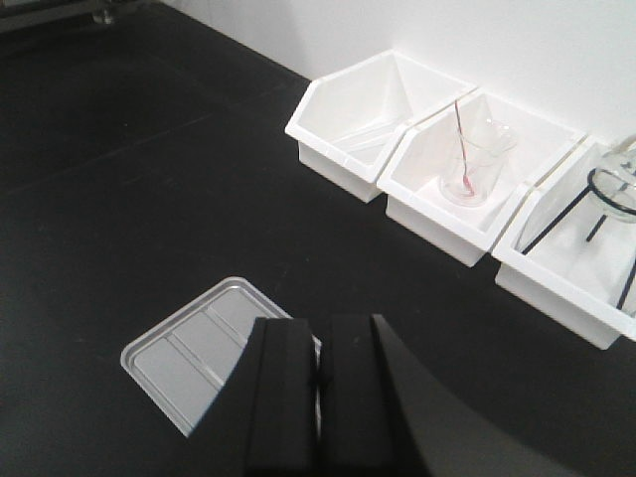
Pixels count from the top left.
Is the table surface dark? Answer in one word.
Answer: Yes
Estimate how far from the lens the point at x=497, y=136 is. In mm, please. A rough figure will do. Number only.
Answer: 631
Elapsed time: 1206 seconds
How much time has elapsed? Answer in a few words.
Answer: 1206 seconds
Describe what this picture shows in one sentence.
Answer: A dark gripper is over a black table with a grey divided tray on it, and a row of white bins, some with clear containers inside, stands behind.
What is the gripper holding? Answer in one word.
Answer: Nothing
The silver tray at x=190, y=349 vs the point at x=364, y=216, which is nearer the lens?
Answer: silver tray at x=190, y=349
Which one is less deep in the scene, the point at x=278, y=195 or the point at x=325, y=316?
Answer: point at x=325, y=316
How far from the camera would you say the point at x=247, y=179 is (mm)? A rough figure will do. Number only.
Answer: 675
